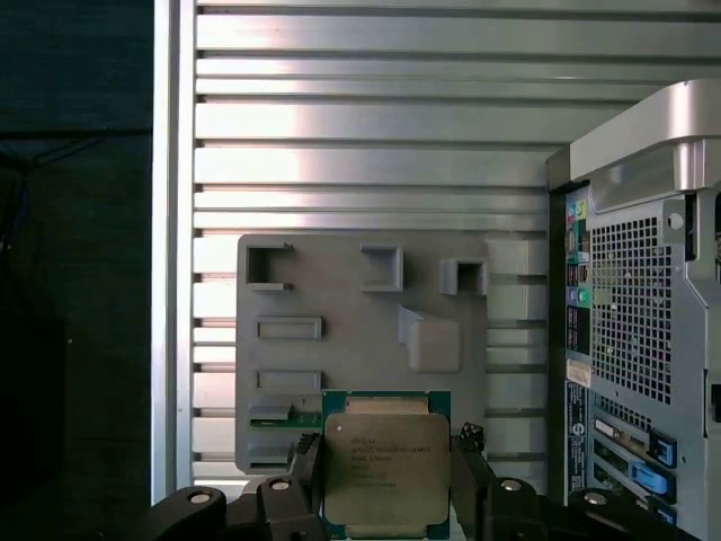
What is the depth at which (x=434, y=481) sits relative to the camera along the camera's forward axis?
15.2 cm

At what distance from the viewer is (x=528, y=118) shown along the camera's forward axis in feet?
1.298

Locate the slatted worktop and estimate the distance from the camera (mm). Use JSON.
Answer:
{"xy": [372, 113], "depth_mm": 395}

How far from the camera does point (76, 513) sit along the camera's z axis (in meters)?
1.201

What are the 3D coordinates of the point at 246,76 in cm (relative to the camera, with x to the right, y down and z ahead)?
(-10.0, -17.8, 39.4)

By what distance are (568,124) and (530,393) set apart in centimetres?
24.3

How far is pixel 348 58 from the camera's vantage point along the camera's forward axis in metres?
0.395

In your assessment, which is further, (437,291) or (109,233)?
(109,233)

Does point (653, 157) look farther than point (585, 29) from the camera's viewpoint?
No

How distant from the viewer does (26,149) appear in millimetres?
1122

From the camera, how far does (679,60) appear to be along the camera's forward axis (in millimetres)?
399

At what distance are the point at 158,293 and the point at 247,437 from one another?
148mm

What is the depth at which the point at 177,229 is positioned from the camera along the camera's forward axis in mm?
396

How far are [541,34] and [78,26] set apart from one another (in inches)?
52.37

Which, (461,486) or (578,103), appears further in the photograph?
(578,103)

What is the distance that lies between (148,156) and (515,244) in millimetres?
1121

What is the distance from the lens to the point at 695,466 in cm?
23.3

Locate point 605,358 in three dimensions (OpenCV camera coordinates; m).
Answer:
(0.177, 0.059, 0.319)

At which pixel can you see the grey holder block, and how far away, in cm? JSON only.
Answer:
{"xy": [361, 317], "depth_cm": 38.8}
